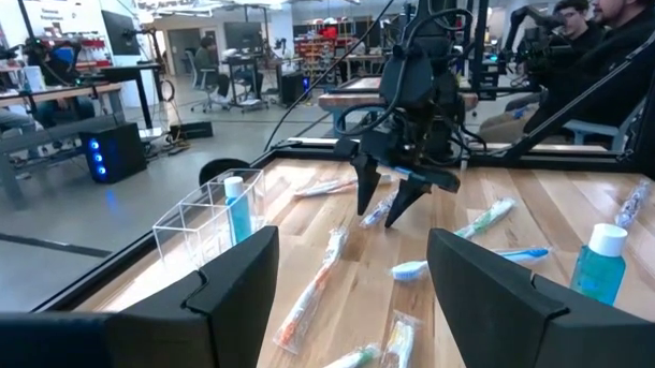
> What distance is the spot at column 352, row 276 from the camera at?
397 millimetres
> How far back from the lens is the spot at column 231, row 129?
4457 millimetres
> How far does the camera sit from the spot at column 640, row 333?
44 millimetres
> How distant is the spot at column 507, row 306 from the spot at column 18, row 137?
3997 millimetres
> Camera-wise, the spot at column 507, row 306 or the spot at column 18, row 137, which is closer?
the spot at column 507, row 306
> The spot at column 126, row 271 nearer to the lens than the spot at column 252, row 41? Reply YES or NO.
YES
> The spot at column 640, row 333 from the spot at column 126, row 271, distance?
466 millimetres
